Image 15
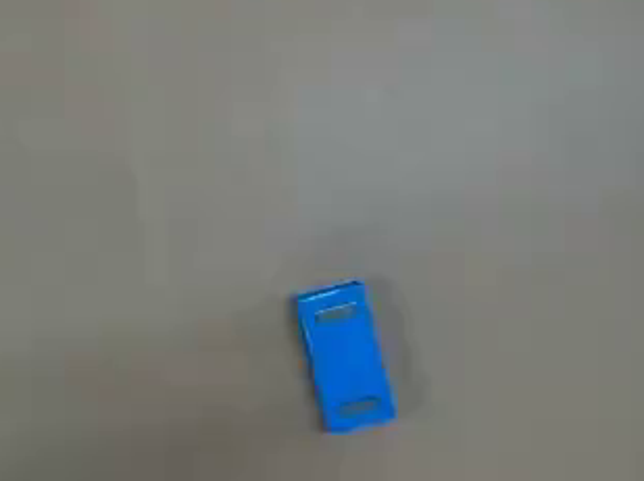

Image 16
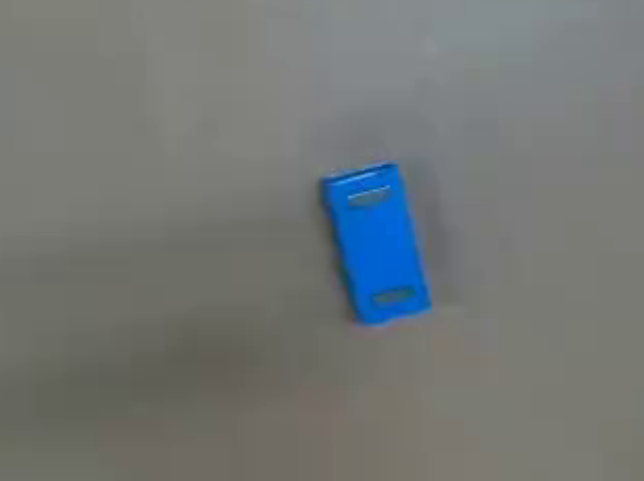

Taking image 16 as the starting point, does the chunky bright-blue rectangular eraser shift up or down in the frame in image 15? Down
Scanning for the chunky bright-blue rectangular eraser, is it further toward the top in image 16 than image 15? Yes
